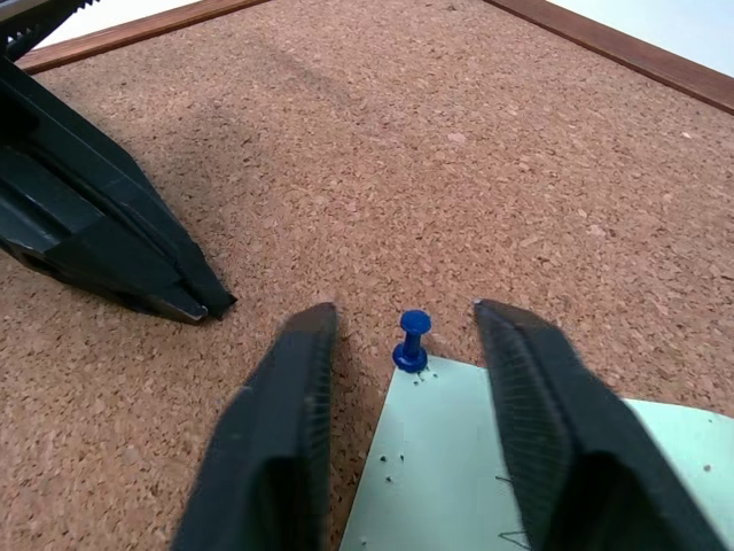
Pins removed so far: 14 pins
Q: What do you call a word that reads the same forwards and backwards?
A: A word that reads the same in both directions is called a palindrome.
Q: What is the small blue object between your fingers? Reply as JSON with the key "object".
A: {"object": "pushpin"}
Q: From where this photo was taken, how far away is the green note at x=493, y=460? I need it in m. Roughly is fine. Just the number.
A: 0.09
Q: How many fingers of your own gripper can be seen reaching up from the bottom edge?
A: Two fingers
Q: Please give distance of the surface at x=185, y=62 from the green note at x=493, y=460. I need it in m. Roughly is fine. Just the number.
A: 0.19
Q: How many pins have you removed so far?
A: You have removed 14 pins so far.
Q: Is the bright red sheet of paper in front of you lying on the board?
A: The paper on the board is pale green, not bright red.
Q: Is the distance from the camera to the surface at x=64, y=52 greater than the distance to the surface at x=679, y=380? Answer yes or no.
A: yes
